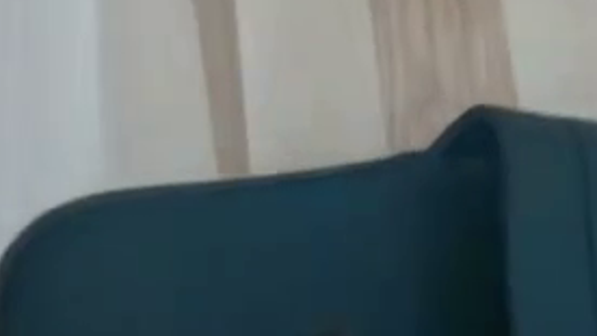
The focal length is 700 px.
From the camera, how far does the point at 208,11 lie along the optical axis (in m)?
0.24

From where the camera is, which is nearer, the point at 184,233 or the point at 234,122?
the point at 184,233

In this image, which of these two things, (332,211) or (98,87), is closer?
(332,211)

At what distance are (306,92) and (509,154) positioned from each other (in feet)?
0.27

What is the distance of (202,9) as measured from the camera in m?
0.24

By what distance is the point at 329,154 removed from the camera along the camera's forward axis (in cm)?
22.4

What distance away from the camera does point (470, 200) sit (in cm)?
19.2

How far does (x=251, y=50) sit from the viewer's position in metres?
0.23

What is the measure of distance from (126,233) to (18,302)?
31 mm

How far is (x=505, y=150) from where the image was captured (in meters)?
0.17

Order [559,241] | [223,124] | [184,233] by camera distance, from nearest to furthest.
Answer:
1. [559,241]
2. [184,233]
3. [223,124]

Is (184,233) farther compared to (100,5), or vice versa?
(100,5)

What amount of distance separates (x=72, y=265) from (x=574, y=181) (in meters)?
0.13

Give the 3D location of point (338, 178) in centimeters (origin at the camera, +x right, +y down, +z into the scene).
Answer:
(1.2, 0.3, 20.1)

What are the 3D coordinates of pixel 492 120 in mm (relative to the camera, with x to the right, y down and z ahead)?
(49, -12, 172)

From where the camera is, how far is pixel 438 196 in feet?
0.64

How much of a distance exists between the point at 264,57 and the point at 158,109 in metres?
0.04

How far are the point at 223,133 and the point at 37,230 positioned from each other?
61mm

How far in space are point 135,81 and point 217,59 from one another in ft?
0.09

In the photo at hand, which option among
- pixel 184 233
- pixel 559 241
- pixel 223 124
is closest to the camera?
pixel 559 241

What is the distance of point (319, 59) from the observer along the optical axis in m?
0.23

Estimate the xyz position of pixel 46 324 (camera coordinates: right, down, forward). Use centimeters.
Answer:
(-6.2, 4.0, 18.6)

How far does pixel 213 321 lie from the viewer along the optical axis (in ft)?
0.61
